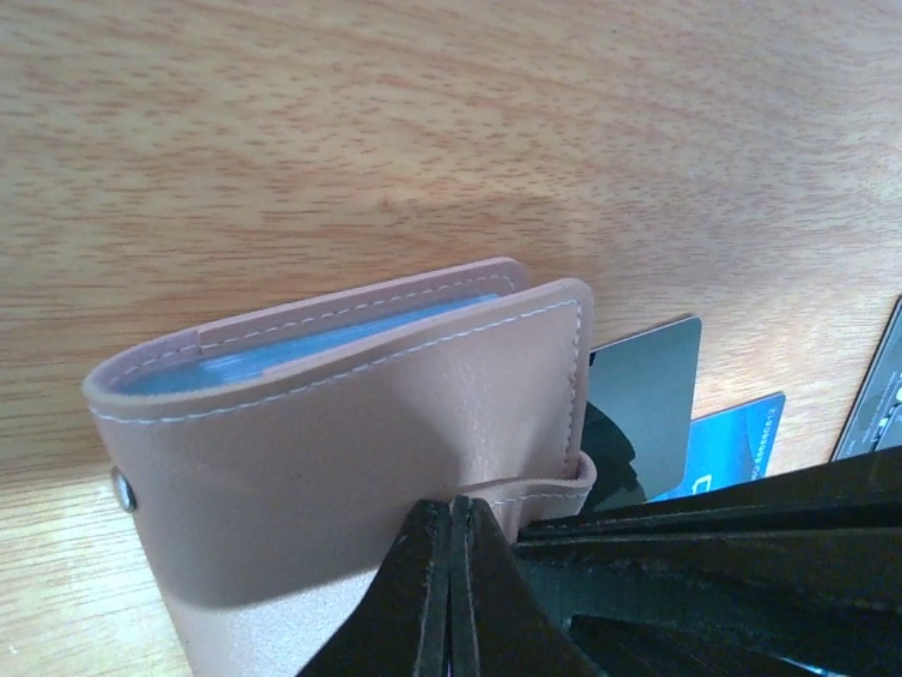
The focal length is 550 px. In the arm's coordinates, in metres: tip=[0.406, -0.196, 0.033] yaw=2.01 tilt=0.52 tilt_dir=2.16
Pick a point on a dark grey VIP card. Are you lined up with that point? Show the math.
Dark grey VIP card: at (871, 429)
Going straight down, the gripper lands at: (446, 525)
Offset right in the image ≈ 0.187 m
Offset up in the image ≈ -0.042 m, ignoring height (the point only appears above the landing spot because of the viewpoint)
Image right, in the arm's axes = (cos(yaw), sin(yaw)) = (cos(2.01), sin(2.01)) = (-0.425, 0.905)
Image up, in the arm's axes = (-sin(yaw), cos(yaw)) = (-0.905, -0.425)
Move = offset right · image right + offset up · image up = 0.187 · (-0.425, 0.905) + (-0.042) · (-0.905, -0.425) = (-0.041, 0.187) m
Goal = tip + move = (0.406, -0.196) + (-0.041, 0.187) = (0.365, -0.009) m
Distance to move = √((-0.041)² + 0.187²) = 0.191 m
Lined up (within 0.02 m)? 0.191 ≥ 0.02, so no
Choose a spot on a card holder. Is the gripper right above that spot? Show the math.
Card holder: at (276, 437)
Going straight down, the gripper lands at: (446, 525)
Offset right in the image ≈ -0.026 m
Offset up in the image ≈ 0.024 m
Image right, in the arm's axes = (cos(yaw), sin(yaw)) = (cos(2.01), sin(2.01)) = (-0.425, 0.905)
Image up, in the arm's axes = (-sin(yaw), cos(yaw)) = (-0.905, -0.425)
Move = offset right · image right + offset up · image up = -0.026 · (-0.425, 0.905) + 0.024 · (-0.905, -0.425) = (-0.011, -0.034) m
Goal = tip + move = (0.406, -0.196) + (-0.011, -0.034) = (0.395, -0.230) m
Distance to move = √((-0.011)² + (-0.034)²) = 0.036 m
Lined up (within 0.02 m)? 0.036 ≥ 0.02, so no
